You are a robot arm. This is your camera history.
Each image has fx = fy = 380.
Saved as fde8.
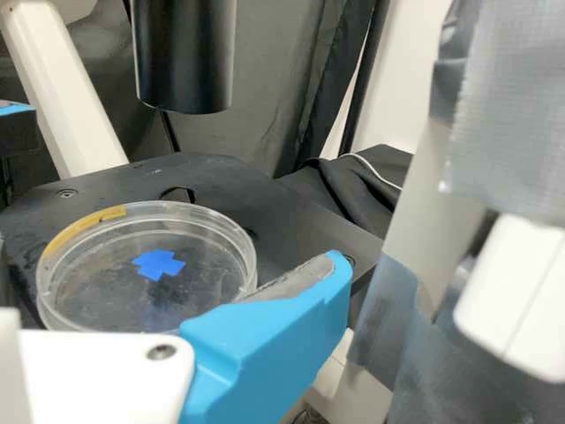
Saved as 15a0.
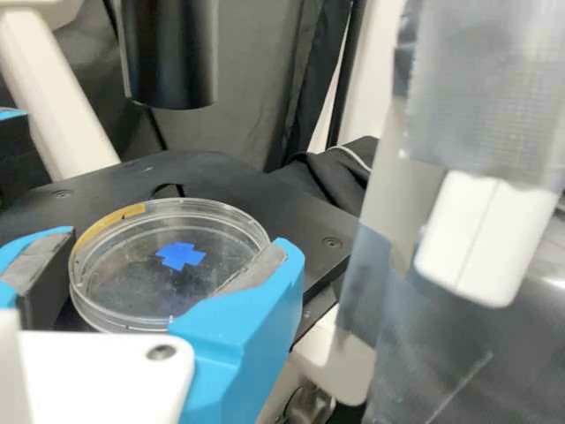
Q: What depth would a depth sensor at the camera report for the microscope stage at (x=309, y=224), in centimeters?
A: 26.0 cm.
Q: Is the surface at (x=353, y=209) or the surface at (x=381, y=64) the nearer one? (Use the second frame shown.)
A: The surface at (x=353, y=209).
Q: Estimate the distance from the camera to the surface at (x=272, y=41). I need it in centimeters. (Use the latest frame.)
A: 94.9 cm.
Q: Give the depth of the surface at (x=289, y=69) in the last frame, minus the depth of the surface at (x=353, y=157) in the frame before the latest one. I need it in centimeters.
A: 15.7 cm.
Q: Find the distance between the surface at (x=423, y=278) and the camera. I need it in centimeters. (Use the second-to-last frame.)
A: 11.1 cm.
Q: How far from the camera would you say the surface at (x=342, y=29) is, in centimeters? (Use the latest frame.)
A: 95.1 cm.
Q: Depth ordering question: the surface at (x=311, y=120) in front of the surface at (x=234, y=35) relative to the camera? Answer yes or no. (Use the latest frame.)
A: No.
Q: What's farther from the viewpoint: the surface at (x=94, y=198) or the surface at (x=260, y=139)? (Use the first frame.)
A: The surface at (x=260, y=139).
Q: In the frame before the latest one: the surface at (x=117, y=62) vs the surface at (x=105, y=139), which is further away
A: The surface at (x=117, y=62).
